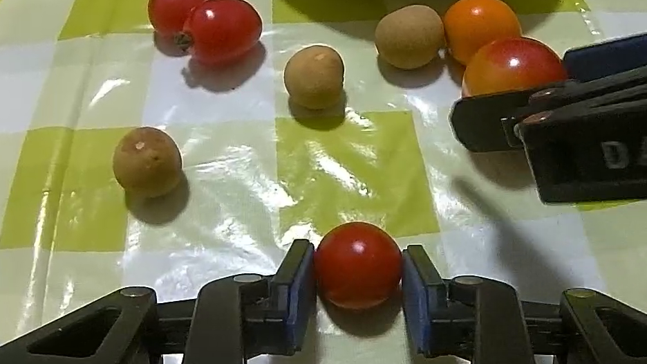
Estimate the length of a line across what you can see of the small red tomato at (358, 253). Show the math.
Physical span: about 2.6 cm
Endpoints: (358, 221), (358, 311)
Apparent span = 311 - 221 = 90 px
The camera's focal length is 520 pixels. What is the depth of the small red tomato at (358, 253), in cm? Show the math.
Depth = focal length * physical span / apparent span = 520 * 2.6 / 90 = 15.0 cm
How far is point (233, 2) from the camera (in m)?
0.21
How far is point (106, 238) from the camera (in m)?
0.17
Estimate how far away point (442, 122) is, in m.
0.21
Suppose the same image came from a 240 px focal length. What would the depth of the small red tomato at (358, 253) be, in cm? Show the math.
Depth = focal length * physical span / apparent span = 240 * 2.6 / 90 = 6.9 cm
